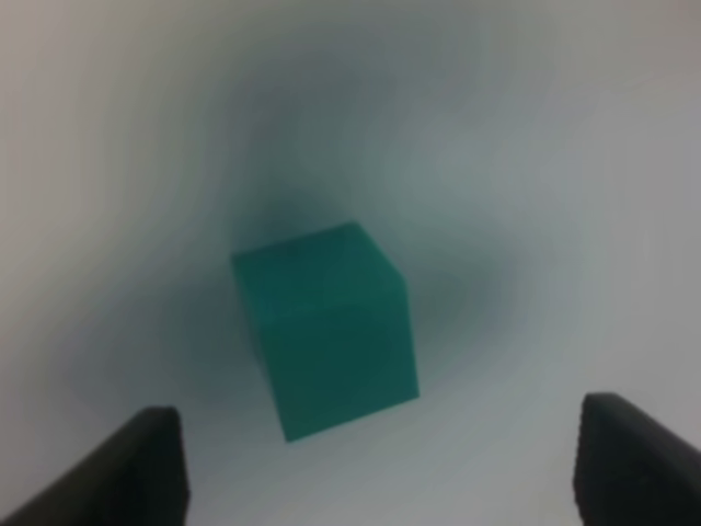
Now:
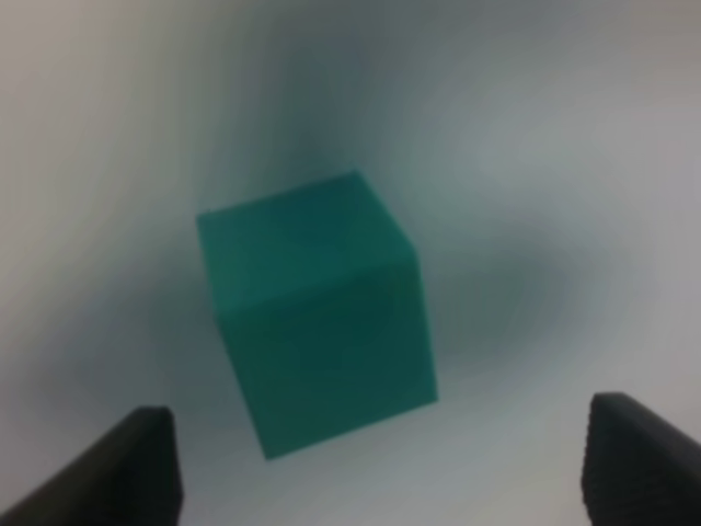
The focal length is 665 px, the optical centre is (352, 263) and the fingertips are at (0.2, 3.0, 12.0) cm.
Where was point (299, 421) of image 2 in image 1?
[310, 408]
